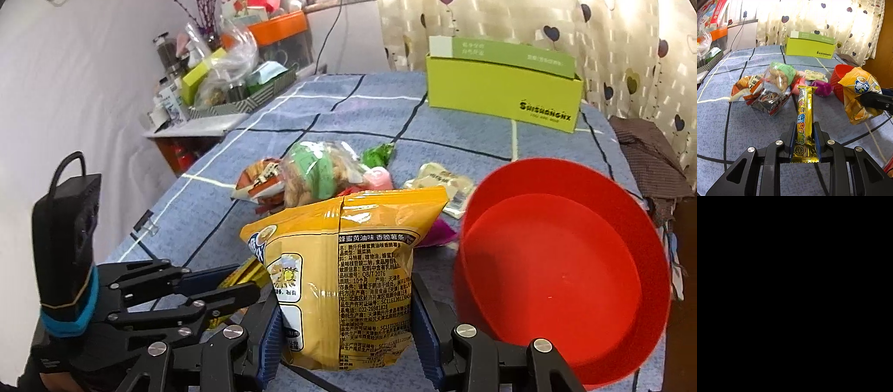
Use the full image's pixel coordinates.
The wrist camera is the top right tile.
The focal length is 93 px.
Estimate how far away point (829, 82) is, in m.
0.306
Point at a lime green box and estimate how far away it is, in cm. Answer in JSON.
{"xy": [810, 45], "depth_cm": 41.0}
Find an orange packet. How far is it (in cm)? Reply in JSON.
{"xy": [747, 86], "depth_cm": 16.5}
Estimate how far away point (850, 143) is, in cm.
16.6
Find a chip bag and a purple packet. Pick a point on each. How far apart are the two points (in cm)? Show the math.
Chip bag: pixel (852, 101), depth ≈ 11.3 cm
Purple packet: pixel (821, 89), depth ≈ 23.0 cm
Gap across the image ≈ 3.7 cm
Depth gap = 23.0 - 11.3 = 11.7 cm
Distance = √(gap across the image² + depth gap²) = √(3.7² + 11.7²) = 12.3 cm
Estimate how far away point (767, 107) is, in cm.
17.7
